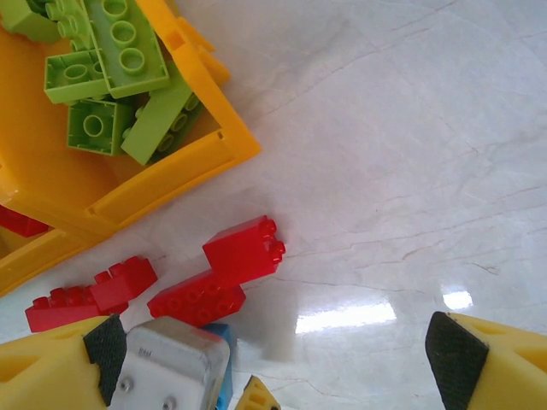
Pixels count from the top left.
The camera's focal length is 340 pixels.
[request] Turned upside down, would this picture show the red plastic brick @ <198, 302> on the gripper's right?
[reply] yes
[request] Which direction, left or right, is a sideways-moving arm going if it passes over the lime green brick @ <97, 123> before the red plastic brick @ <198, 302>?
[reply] right
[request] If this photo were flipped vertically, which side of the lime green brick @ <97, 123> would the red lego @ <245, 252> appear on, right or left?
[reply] right
